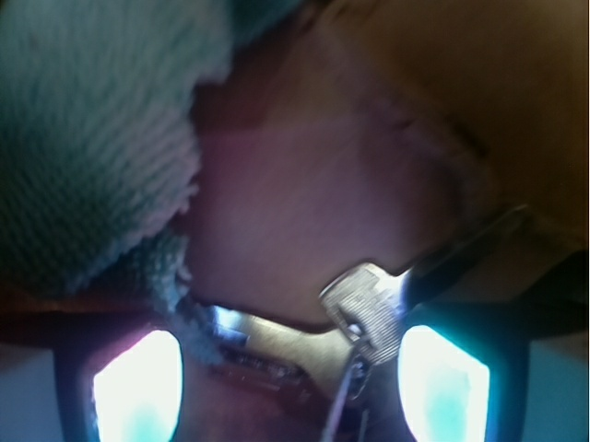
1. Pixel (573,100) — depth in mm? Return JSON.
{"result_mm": 62}
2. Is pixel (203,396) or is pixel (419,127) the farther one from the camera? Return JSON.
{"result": "pixel (203,396)"}
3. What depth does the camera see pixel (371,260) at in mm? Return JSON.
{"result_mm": 75}
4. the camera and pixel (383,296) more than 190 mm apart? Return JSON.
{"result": false}
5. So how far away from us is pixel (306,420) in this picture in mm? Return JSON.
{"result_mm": 93}
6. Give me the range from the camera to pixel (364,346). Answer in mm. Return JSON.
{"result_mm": 83}
